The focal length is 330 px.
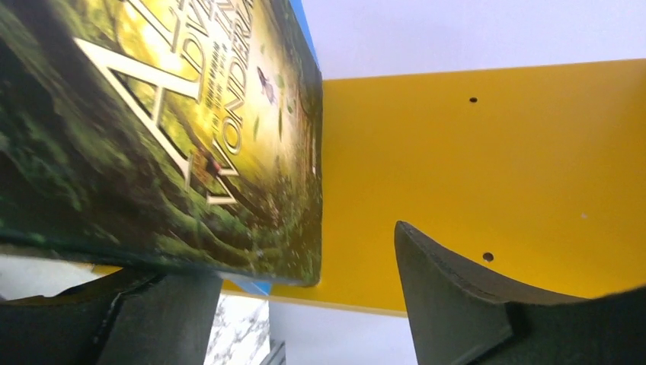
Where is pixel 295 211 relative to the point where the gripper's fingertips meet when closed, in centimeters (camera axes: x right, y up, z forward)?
(-1.0, 0.5, 3.6)

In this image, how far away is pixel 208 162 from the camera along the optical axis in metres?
0.113

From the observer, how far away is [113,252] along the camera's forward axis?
0.074m

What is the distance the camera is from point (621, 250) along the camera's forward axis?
175 millimetres

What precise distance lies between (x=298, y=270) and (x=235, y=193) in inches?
2.67

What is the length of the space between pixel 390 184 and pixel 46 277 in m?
0.233

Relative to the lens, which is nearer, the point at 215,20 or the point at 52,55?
the point at 52,55

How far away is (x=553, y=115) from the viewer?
9.08 inches

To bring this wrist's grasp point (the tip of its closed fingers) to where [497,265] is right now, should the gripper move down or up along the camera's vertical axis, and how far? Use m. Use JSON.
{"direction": "down", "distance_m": 0.025}

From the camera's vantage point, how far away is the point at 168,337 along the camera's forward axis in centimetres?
9.1

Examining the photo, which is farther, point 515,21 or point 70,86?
point 515,21

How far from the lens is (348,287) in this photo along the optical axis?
0.194m

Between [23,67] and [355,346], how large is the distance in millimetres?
551

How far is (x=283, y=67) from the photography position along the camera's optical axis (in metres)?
0.189

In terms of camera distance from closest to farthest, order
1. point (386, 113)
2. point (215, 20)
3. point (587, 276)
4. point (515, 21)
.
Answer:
point (215, 20) → point (587, 276) → point (386, 113) → point (515, 21)

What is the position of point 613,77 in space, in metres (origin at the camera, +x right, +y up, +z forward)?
(0.207, 0.078, 0.235)

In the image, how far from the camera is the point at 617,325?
41 mm

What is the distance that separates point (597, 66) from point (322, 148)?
215mm

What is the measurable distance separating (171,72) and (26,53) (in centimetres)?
4.0

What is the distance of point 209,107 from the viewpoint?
4.59 inches

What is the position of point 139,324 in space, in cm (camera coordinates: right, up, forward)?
(-4.4, -3.3, 7.7)

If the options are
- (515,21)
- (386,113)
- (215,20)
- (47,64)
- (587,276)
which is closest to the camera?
(47,64)

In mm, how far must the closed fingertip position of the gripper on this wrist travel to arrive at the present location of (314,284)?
61

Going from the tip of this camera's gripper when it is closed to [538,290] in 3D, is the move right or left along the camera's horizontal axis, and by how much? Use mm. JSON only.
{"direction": "right", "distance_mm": 55}

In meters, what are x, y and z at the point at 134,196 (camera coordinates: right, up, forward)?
(-0.048, -0.003, 0.081)

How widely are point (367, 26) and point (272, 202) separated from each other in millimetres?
406
